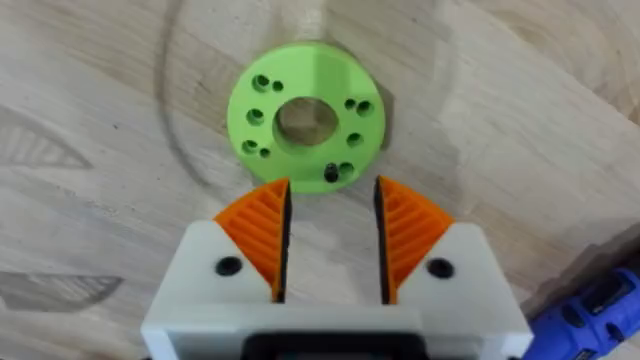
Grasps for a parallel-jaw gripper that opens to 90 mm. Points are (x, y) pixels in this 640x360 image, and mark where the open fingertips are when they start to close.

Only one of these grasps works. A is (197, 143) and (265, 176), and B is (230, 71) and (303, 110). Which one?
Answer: B

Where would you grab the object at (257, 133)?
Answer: [[311, 115], [399, 122]]

